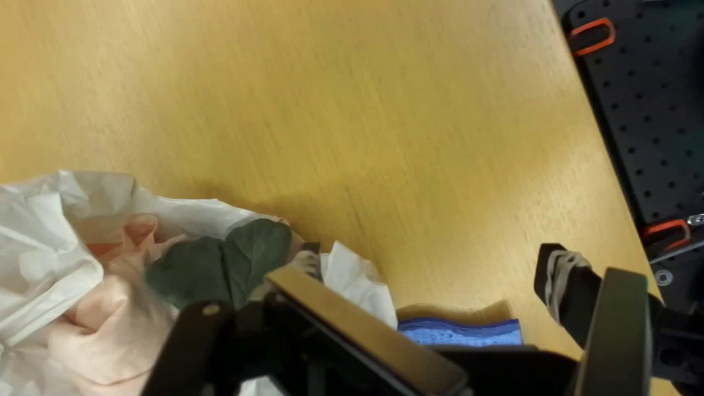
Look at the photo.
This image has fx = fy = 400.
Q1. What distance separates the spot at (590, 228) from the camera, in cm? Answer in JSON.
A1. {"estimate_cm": 32.3}

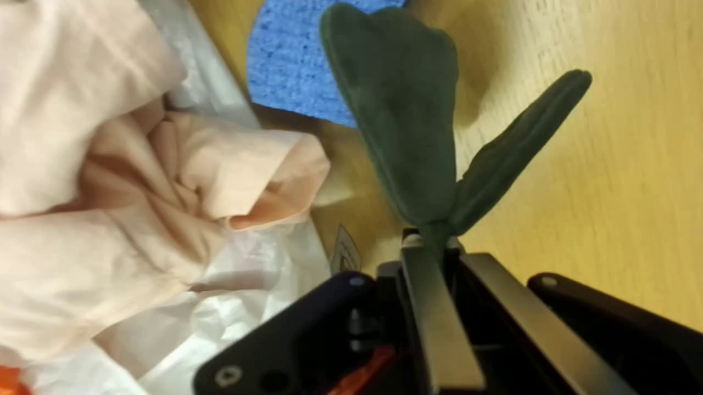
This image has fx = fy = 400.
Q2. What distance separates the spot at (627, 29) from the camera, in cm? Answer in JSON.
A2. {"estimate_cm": 21.4}

